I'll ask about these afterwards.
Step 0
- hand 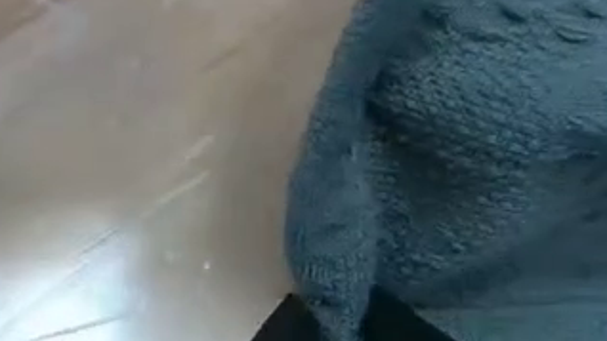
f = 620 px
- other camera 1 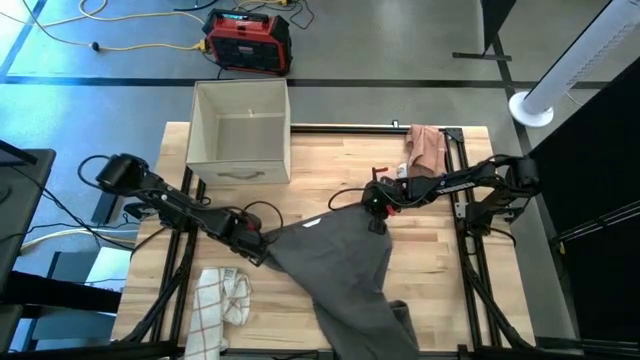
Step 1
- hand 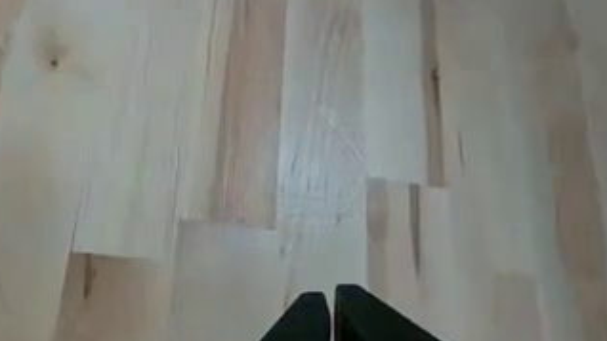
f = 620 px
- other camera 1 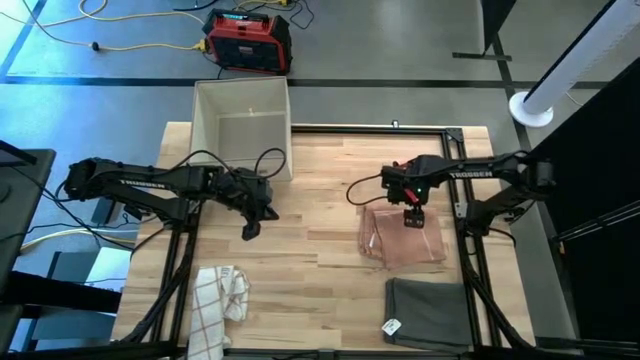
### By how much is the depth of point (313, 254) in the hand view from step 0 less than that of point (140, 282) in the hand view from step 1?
15.3 centimeters

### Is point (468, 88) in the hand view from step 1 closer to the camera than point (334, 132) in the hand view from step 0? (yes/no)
No

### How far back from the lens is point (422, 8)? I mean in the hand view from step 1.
36.6 centimeters

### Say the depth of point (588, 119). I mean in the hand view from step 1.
36.0 centimeters

